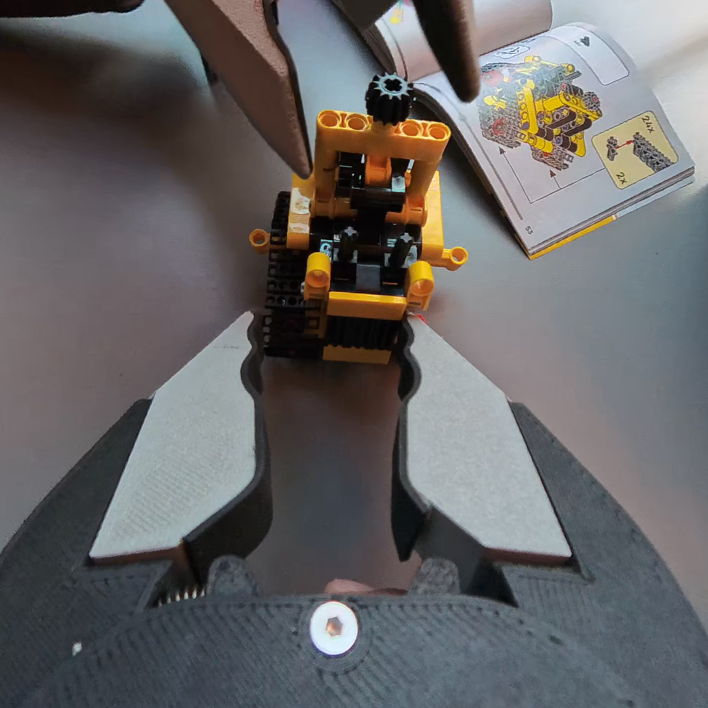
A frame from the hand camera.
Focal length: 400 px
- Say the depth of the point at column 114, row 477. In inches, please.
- 2.8 in
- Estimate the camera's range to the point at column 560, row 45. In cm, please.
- 21.0 cm
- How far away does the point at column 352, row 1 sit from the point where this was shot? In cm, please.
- 15.2 cm
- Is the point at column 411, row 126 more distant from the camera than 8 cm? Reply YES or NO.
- YES
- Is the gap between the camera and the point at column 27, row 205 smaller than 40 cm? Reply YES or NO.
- YES
